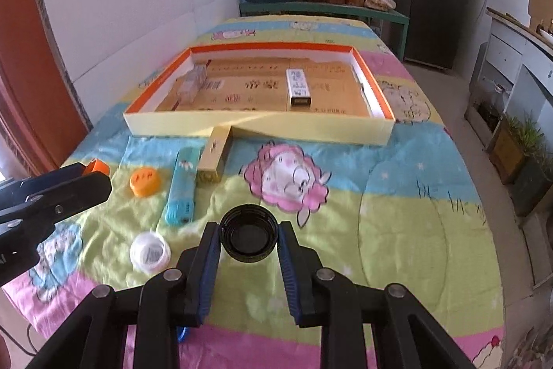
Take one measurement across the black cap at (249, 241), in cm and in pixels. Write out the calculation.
Actual size ≈ 3.1 cm
Edge pixels: (249, 204), (249, 262)
Size in pixels = 262 - 204 = 58 px
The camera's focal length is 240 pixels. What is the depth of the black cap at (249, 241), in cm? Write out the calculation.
Depth = focal length × actual size / size in pixels = 240 × 3.1 / 58 = 12.8 cm
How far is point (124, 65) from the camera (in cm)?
35.9
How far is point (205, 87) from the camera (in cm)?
33.3
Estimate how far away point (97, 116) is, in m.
0.323
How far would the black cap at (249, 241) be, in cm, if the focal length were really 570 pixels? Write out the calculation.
Depth = focal length × actual size / size in pixels = 570 × 3.1 / 58 = 30.5 cm
